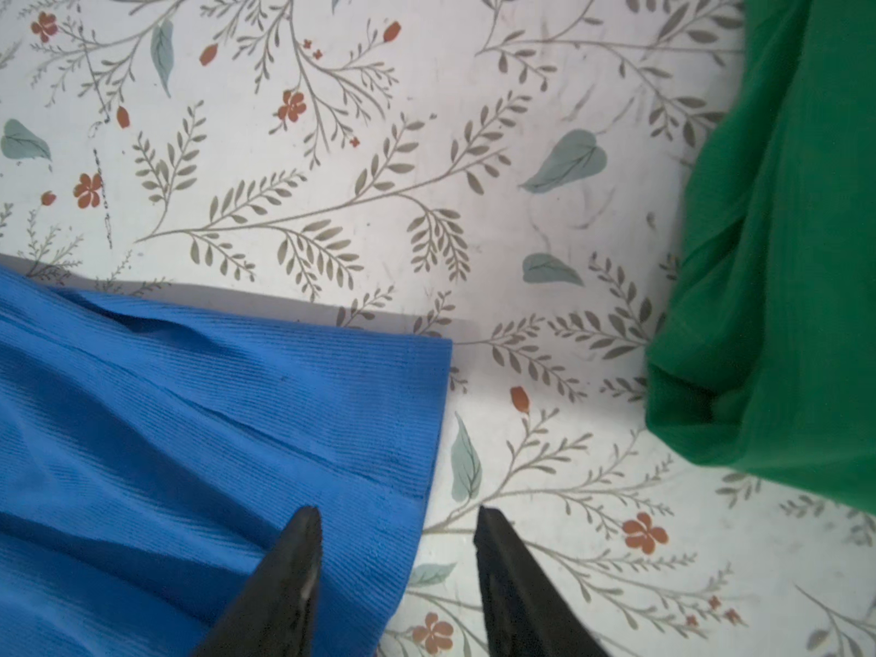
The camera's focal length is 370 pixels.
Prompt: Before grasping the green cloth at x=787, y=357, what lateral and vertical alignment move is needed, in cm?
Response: 10.5cm to the right; 3.5cm up

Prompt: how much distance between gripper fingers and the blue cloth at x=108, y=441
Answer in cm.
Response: 14.8cm

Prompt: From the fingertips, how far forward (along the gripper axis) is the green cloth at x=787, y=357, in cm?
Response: 2.0cm

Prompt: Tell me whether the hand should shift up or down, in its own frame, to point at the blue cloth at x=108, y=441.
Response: down

